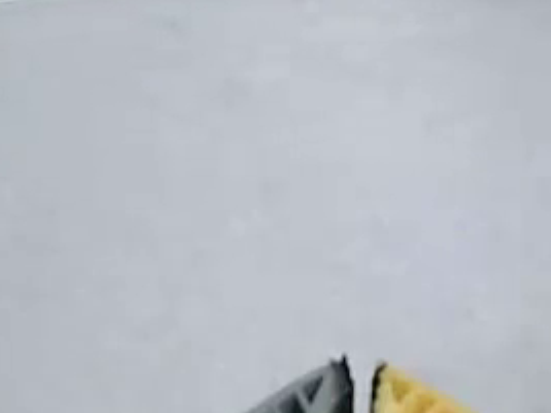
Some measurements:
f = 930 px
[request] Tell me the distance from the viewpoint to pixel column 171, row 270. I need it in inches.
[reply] About 13.0 in from the camera.
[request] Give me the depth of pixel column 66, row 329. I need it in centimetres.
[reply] Somewhere near 32.6 cm.
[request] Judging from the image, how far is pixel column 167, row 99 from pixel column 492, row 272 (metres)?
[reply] ~0.181 m
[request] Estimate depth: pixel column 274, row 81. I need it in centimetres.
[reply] Maybe 39.6 cm.
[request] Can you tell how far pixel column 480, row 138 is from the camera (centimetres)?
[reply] About 33.0 cm.
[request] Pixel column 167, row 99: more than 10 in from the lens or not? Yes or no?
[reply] Yes
